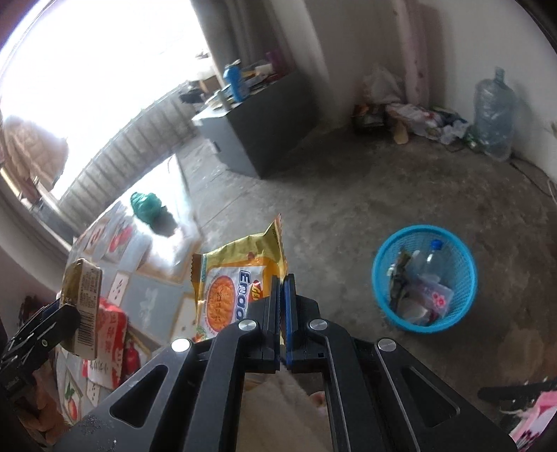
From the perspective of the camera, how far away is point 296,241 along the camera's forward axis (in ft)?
2.604

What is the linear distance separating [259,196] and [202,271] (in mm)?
889

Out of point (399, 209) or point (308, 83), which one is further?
point (308, 83)

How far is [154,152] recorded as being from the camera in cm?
195.8

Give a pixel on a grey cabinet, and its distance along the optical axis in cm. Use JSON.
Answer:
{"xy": [265, 129], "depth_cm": 99.5}

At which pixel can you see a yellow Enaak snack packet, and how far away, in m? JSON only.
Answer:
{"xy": [237, 276], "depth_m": 0.129}

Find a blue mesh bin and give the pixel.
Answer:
(424,276)

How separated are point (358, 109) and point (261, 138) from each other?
57.6cm

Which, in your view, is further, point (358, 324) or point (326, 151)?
point (326, 151)

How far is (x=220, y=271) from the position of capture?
0.136 metres

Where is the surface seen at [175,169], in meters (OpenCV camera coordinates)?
(-0.240, -0.133, 0.454)

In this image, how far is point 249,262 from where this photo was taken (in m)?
0.129

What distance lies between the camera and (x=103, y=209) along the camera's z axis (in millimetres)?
1888

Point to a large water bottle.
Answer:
(495, 114)

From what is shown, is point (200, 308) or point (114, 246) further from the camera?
point (114, 246)

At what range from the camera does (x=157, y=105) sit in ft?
5.547

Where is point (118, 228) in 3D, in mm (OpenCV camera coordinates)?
(-375, 5, 406)

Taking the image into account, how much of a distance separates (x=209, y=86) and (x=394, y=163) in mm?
1309

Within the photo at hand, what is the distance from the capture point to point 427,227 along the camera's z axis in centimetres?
42.1

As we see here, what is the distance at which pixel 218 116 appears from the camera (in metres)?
0.849

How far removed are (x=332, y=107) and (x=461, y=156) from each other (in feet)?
2.520
